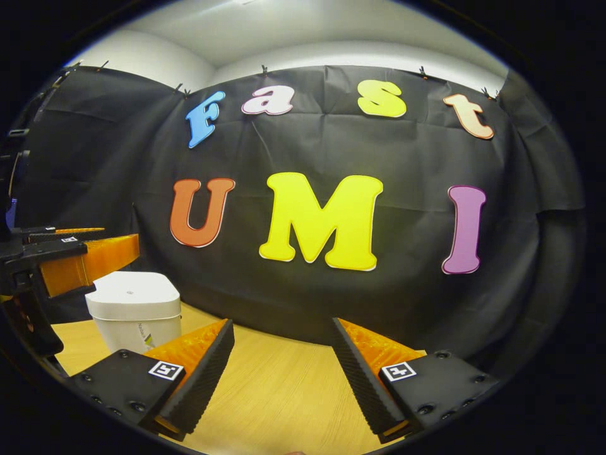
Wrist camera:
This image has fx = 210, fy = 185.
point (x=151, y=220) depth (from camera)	801 millimetres
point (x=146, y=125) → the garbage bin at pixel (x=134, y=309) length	1196 millimetres
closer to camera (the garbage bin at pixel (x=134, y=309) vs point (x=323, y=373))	the garbage bin at pixel (x=134, y=309)
